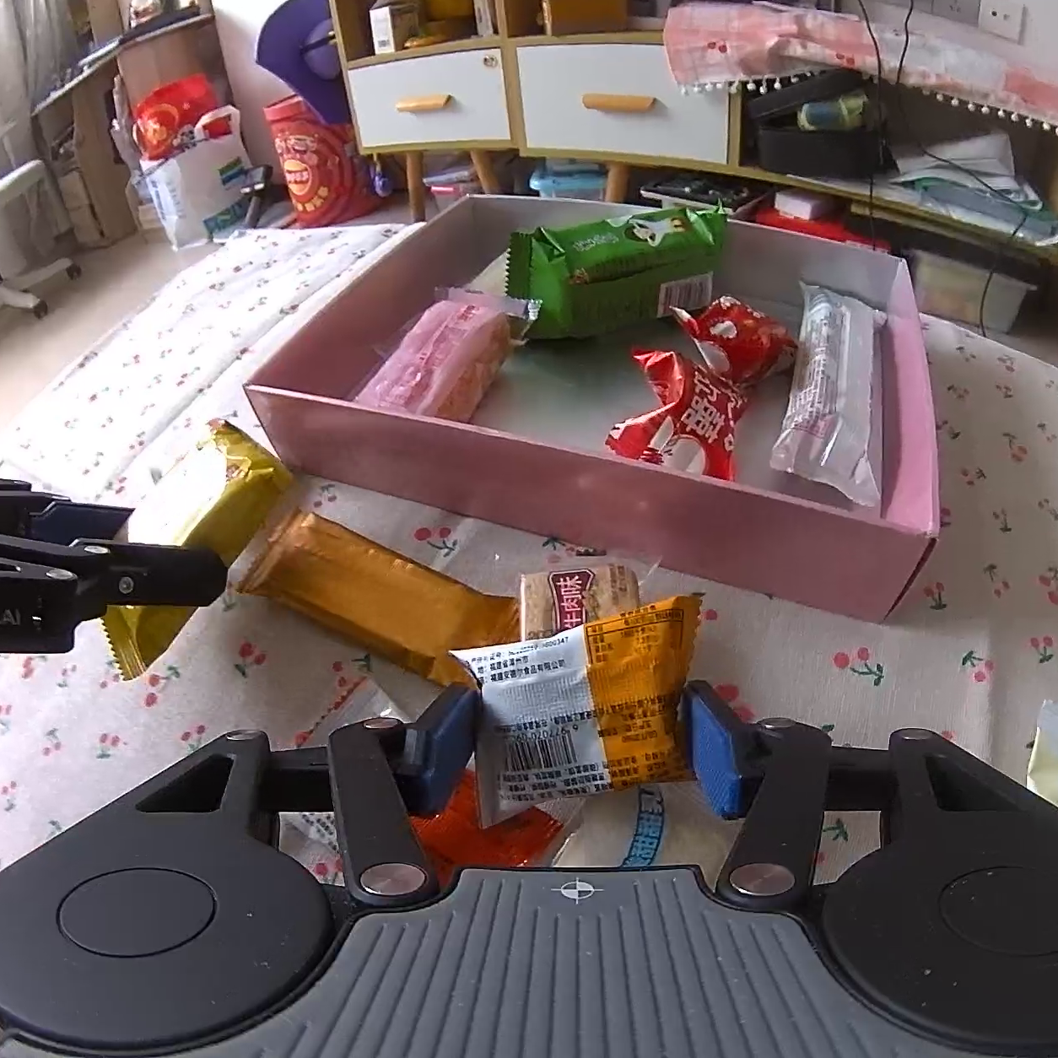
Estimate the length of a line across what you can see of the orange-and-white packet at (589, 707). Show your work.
True span ≈ 3.6 cm
Edge pixels: (570, 629), (609, 790)
Span in pixels = √((609 − 570)² + (790 − 629)²) = 166 px
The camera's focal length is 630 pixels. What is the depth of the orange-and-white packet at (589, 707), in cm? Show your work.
Distance from the camera = focal length × true span / span in pixels = 630 × 3.6 / 166 = 13.7 cm
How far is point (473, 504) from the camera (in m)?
0.22
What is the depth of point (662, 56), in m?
0.74
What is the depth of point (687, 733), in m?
0.12
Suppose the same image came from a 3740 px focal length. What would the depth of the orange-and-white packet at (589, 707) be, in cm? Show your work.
Distance from the camera = focal length × true span / span in pixels = 3740 × 3.6 / 166 = 81.1 cm
